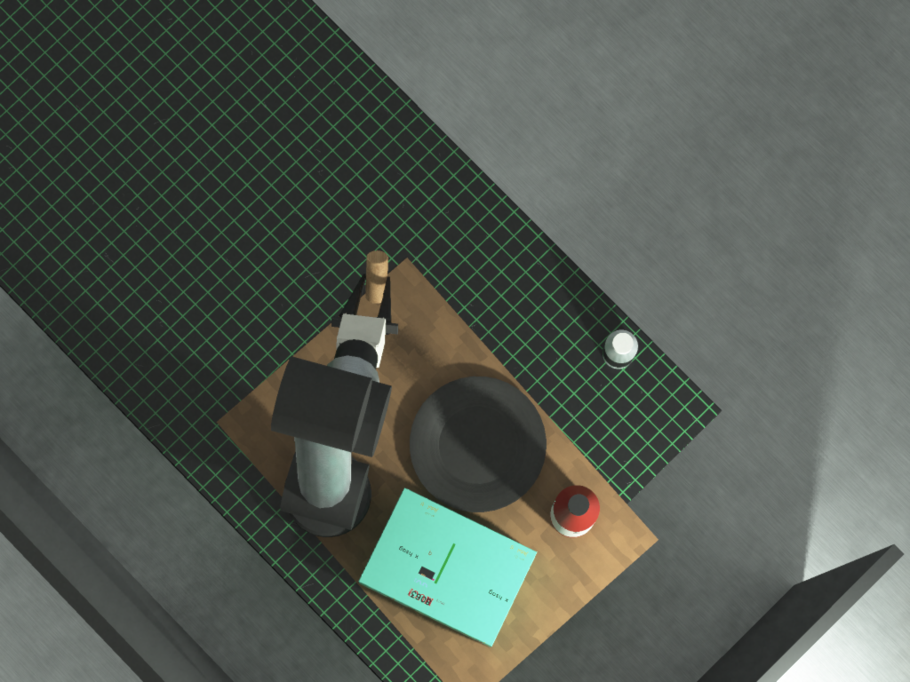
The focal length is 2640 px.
By my estimate, the cylinder @ (376, 275) is 370 centimetres from the camera.
By my estimate, the spot at pixel (730, 130) is 495 centimetres from the camera.
The z-distance from the camera to the plate @ (477, 444) is 395 centimetres.
From the viewpoint of this photo, the bottle @ (619, 349) is 387 centimetres away.
